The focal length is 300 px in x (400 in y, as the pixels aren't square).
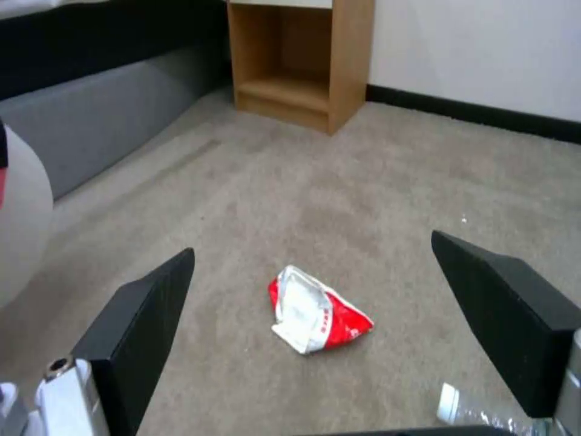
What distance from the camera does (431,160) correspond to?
2.717 feet

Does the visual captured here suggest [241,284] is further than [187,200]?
No

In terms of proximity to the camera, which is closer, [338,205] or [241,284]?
[241,284]

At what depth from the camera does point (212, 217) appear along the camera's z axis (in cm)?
65.7

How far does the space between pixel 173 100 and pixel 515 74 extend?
1.10 metres

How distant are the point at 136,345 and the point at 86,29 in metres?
0.85

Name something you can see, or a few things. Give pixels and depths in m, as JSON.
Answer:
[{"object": "red-and-white packet", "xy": [318, 318], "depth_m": 0.425}]

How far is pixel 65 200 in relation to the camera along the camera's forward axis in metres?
0.71

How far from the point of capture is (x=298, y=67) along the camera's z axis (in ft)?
4.09

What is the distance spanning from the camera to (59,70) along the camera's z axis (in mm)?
689

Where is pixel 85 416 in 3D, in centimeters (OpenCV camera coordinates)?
(-4.4, 3.2, 6.3)

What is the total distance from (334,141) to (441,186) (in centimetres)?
32.2

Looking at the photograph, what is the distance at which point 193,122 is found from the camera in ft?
3.39

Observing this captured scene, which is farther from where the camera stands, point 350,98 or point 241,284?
point 350,98

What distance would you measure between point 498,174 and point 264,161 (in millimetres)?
617

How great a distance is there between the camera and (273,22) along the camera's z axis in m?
1.17

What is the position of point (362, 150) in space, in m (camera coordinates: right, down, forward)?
(0.212, -0.142, 0.875)

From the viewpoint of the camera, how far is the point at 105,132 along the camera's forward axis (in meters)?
0.79
